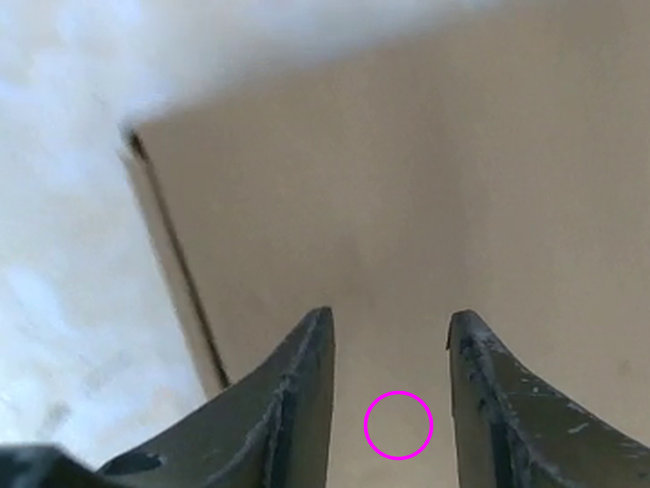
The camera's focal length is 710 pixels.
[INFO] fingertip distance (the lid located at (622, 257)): 9.2 cm
